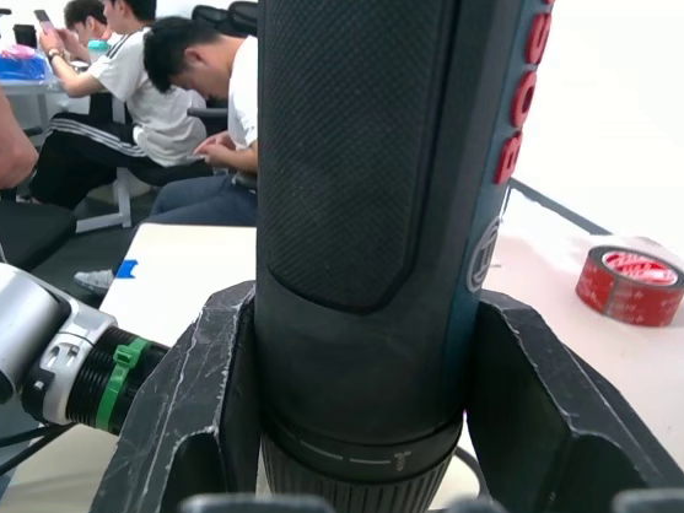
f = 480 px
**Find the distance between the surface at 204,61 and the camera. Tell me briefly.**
Depth: 48 inches.

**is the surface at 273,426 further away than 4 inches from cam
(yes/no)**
No

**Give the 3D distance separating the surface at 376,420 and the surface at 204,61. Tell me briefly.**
It's about 52 inches.

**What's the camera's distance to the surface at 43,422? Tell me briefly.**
Maybe 11 inches.

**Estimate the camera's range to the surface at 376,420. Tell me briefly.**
Around 3 inches.

